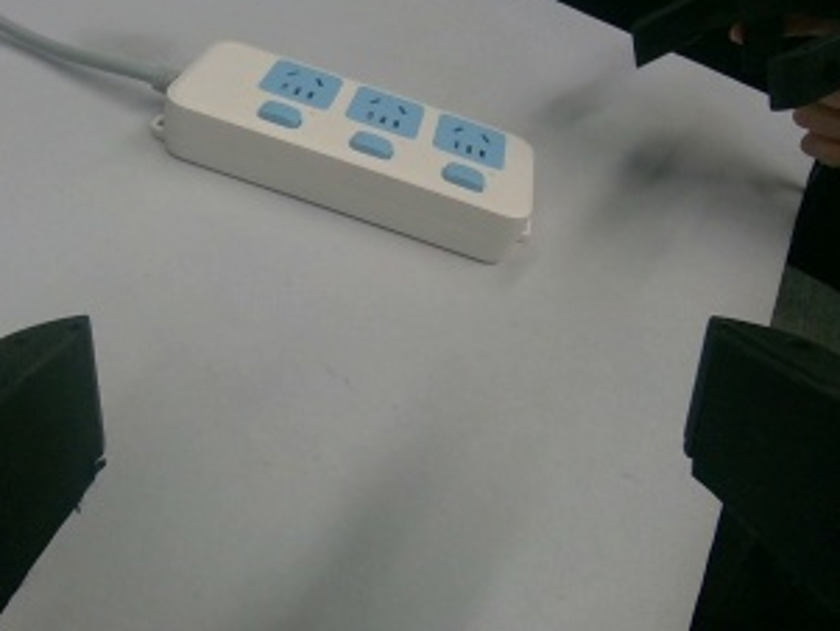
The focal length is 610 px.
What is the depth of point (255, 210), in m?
0.27
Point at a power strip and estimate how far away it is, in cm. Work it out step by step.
Location: (291, 127)
Endpoints: (173, 86), (532, 209)
Span in pixels = sqrt((532 - 173)^2 + (209 - 86)^2) = 379 px
Actual span ≈ 16.5 cm
Distance from the camera = focal length * actual span / span in pixels = 610 * 16.5 / 379 = 26.6 cm
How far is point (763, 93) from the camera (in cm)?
48.9
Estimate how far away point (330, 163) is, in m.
0.26
